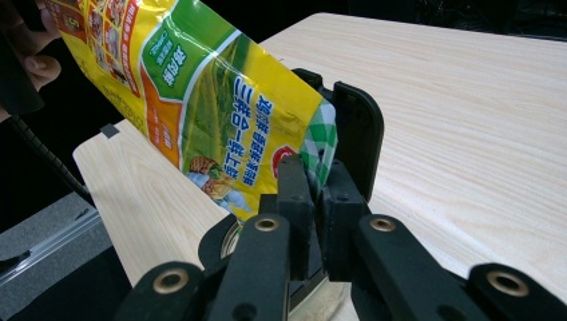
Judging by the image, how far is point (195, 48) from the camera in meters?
0.10

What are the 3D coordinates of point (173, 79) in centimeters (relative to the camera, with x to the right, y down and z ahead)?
(-4.2, -3.1, 11.2)

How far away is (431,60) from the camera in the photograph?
1.440ft

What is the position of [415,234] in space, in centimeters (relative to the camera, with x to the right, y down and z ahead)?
(11.4, 6.4, 24.9)

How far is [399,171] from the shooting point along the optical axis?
30.1 cm

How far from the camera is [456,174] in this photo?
0.930 feet

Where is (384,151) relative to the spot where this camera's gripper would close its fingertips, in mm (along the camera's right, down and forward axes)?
(105, -16, 214)

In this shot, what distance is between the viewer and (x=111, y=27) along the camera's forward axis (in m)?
0.14

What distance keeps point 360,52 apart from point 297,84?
0.46 metres

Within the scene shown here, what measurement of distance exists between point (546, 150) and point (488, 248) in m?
0.13

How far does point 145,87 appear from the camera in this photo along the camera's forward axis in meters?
0.13

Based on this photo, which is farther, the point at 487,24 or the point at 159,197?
the point at 487,24

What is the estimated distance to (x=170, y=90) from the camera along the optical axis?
118mm

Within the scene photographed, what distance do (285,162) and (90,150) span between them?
0.48 meters

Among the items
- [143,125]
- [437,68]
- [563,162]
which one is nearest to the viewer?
[143,125]

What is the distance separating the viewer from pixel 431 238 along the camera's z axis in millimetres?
244

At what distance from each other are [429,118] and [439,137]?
0.04 metres

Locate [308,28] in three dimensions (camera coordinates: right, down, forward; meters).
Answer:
(0.054, -0.285, 0.629)

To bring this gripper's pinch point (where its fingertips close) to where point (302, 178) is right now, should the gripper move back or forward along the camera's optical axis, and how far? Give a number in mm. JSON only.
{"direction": "back", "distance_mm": 25}

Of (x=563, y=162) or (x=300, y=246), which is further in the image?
(x=563, y=162)

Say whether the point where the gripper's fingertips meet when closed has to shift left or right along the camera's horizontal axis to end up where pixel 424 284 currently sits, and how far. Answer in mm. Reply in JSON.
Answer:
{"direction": "right", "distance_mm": 17}

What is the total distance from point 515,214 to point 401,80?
0.24 m

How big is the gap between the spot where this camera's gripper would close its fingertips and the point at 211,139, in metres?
0.04

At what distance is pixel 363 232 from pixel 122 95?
152mm

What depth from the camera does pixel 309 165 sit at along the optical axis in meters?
0.10

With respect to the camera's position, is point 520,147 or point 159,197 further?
point 159,197

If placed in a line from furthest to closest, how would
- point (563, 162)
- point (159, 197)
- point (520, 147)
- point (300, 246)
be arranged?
point (159, 197), point (520, 147), point (563, 162), point (300, 246)
